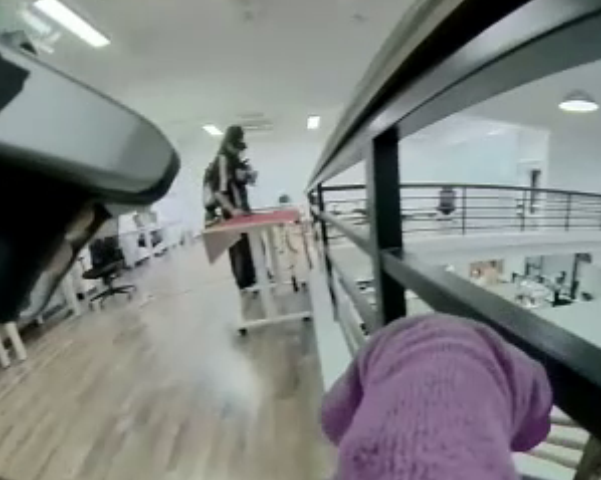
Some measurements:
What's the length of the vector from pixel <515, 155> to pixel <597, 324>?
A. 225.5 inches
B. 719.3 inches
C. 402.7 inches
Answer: A
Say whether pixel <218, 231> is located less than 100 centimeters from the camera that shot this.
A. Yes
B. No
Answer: B
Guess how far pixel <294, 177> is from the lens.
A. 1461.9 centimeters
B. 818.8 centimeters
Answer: B
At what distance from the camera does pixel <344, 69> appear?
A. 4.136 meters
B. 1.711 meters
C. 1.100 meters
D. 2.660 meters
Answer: A
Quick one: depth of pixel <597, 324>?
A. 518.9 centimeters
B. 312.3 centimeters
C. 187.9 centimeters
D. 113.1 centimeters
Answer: D
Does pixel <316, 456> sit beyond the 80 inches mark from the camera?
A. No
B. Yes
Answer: A
